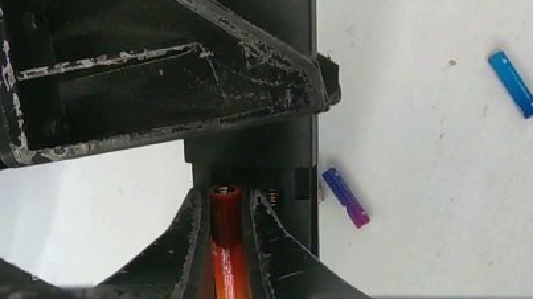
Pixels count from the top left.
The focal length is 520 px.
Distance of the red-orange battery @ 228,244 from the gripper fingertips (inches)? 0.6 in
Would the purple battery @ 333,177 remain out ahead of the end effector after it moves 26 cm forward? No
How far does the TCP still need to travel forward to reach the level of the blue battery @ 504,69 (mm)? 148 mm
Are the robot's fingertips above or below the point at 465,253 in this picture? Above
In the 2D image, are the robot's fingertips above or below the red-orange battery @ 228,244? Above
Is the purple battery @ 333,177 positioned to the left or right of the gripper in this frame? Right
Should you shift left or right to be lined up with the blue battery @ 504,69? Right
